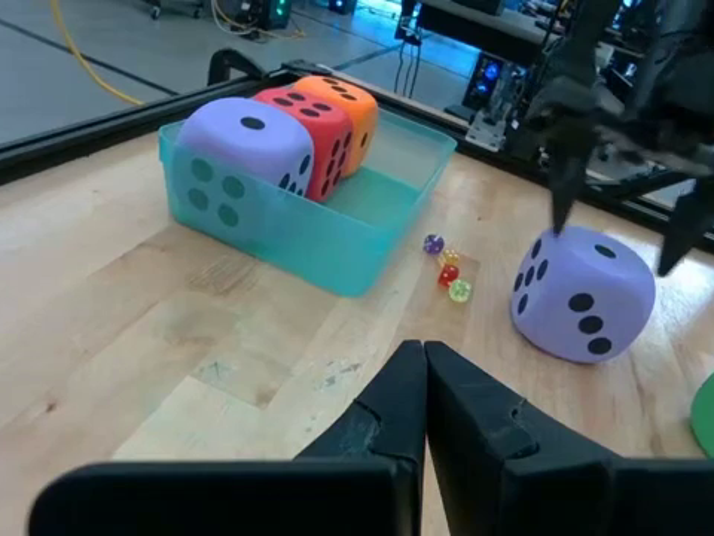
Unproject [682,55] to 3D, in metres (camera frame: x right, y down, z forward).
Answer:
(0.214, -0.140, 0.306)

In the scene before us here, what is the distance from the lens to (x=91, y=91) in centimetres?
251.9

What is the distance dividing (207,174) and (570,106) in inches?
9.66

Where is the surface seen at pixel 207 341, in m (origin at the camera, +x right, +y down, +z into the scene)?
(-0.087, 0.043, 0.285)

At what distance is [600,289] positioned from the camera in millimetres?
320

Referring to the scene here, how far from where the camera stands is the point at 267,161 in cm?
32.5

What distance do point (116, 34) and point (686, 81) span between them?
3.763 metres

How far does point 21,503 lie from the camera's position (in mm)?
193

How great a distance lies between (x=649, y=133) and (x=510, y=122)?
1.277ft

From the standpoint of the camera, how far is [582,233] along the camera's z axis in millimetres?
362

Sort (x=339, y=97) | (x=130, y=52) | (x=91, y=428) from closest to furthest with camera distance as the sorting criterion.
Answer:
1. (x=91, y=428)
2. (x=339, y=97)
3. (x=130, y=52)

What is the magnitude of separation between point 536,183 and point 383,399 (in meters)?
0.657

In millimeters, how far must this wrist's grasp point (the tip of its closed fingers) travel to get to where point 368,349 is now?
209

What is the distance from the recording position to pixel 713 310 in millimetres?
500

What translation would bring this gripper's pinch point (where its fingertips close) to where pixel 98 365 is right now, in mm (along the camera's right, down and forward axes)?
(-148, 30, 144)

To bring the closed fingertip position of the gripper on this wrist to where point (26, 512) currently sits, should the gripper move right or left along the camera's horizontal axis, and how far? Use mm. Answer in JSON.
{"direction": "left", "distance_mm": 144}

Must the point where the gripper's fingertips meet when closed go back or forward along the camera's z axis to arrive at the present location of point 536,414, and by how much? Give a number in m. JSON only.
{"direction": "back", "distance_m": 0.040}

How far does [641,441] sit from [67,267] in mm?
387

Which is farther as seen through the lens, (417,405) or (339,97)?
(339,97)

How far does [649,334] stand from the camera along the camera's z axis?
0.424m

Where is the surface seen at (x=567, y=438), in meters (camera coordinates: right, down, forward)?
(0.028, 0.022, 0.062)

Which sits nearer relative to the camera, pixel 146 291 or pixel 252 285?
pixel 146 291

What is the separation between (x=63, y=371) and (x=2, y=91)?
2.640 meters

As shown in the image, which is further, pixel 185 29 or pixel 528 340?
pixel 185 29

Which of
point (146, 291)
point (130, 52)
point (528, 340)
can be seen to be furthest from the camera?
point (130, 52)

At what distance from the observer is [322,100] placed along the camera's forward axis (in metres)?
0.424

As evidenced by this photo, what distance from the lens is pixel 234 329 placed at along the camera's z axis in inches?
11.74
